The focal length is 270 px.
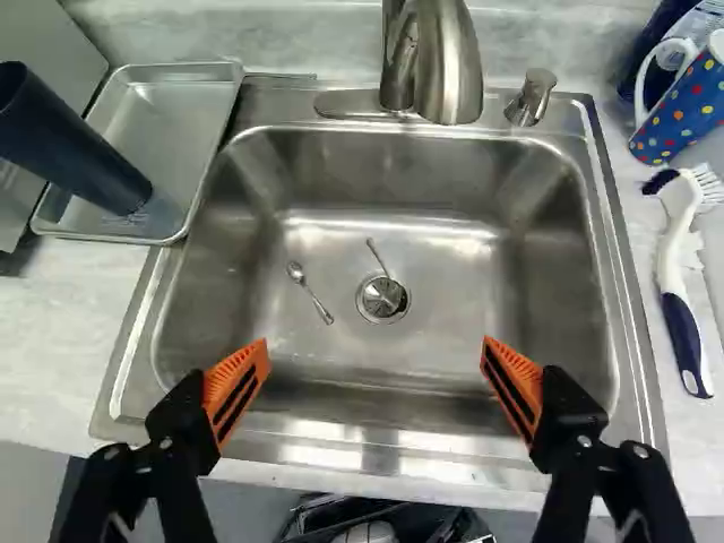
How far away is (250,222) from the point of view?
1.393 feet

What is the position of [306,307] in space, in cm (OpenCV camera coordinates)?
(-11.3, 4.3, 46.3)

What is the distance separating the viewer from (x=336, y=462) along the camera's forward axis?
277mm

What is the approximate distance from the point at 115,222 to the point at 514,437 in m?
0.559

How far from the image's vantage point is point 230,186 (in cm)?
40.6

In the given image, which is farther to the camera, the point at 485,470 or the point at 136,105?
the point at 136,105

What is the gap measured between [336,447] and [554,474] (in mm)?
237

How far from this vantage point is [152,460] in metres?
0.099

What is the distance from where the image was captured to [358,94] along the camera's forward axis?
1.395 ft

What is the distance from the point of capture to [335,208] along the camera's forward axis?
0.533 meters

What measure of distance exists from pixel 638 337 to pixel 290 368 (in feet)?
1.440

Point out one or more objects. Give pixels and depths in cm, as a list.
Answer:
- small spoon (306, 291): 46.6 cm
- steel sink (454, 282): 49.3 cm
- faucet (444, 62): 18.6 cm
- metal tray (170, 112): 43.4 cm
- dark cup (70, 141): 27.2 cm
- brush (674, 256): 32.4 cm

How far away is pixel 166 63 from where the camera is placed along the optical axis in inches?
17.40

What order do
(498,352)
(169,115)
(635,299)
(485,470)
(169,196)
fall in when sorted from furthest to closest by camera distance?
(169,115), (169,196), (635,299), (485,470), (498,352)

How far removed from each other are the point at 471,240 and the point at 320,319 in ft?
1.048

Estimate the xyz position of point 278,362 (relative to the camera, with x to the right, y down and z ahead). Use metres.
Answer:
(-0.139, 0.120, 0.403)

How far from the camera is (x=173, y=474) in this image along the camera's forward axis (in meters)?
0.093

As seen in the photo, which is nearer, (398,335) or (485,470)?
(485,470)
